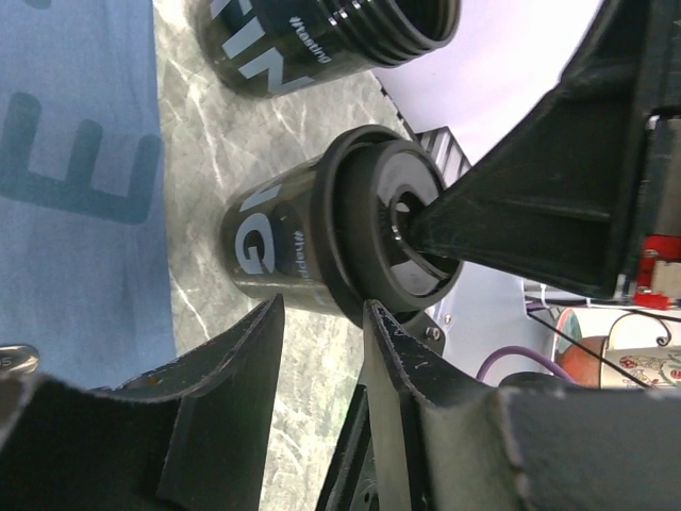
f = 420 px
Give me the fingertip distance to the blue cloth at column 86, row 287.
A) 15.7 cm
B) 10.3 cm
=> B
